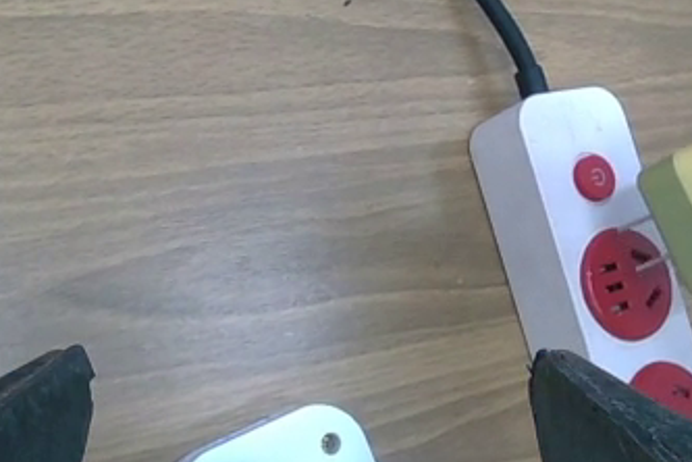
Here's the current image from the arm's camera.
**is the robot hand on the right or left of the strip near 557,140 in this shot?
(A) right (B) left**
B

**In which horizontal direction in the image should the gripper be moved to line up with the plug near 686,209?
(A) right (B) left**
A

